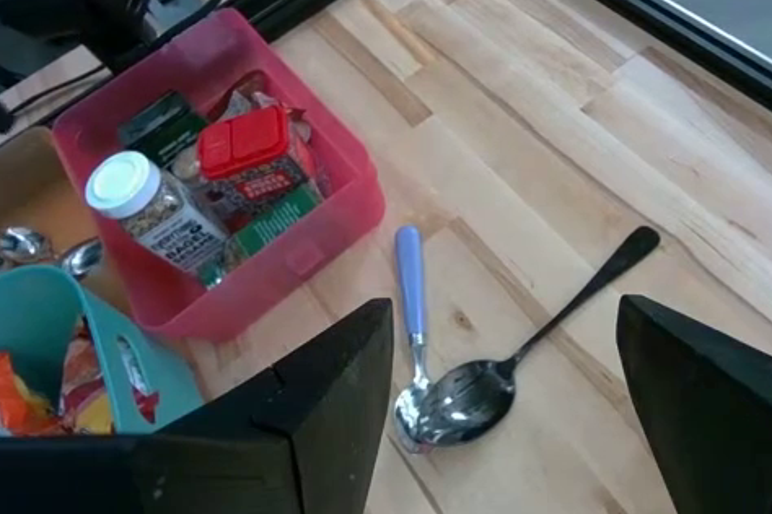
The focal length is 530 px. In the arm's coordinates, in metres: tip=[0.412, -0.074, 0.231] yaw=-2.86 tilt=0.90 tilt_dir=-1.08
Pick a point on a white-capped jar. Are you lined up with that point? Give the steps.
White-capped jar: pixel (134, 192)
Going straight down, the gripper lands at: (585, 463)
Error right in the image ≈ -0.259 m
Error up in the image ≈ 0.151 m
Image right, in the arm's axes = (cos(yaw), sin(yaw)) = (cos(-2.86), sin(-2.86)) = (-0.961, -0.278)
Image up, in the arm's axes = (-sin(yaw), cos(yaw)) = (0.278, -0.961)
Move = error right × image right + error up × image up = -0.259 × (-0.961, -0.278) + 0.151 × (0.278, -0.961) = (0.291, -0.073) m
Goal = tip + move = (0.412, -0.074) + (0.291, -0.073) = (0.703, -0.147) m
Distance to move = √(0.291² + (-0.073)²) = 0.300 m
Lined up (within 0.02 m)? 0.300 ≥ 0.02, so no
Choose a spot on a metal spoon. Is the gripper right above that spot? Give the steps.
Metal spoon: pixel (466, 402)
Going straight down, the gripper lands at: (585, 463)
Error right in the image ≈ -0.066 m
Error up in the image ≈ 0.034 m
Image right, in the arm's axes = (cos(yaw), sin(yaw)) = (cos(-2.86), sin(-2.86)) = (-0.961, -0.278)
Image up, in the arm's axes = (-sin(yaw), cos(yaw)) = (0.278, -0.961)
Move = error right × image right + error up × image up = -0.066 × (-0.961, -0.278) + 0.034 × (0.278, -0.961) = (0.073, -0.014) m
Goal = tip + move = (0.412, -0.074) + (0.073, -0.014) = (0.485, -0.088) m
Distance to move = √(0.073² + (-0.014)²) = 0.074 m
Lined up (within 0.02 m)? 0.074 ≥ 0.02, so no
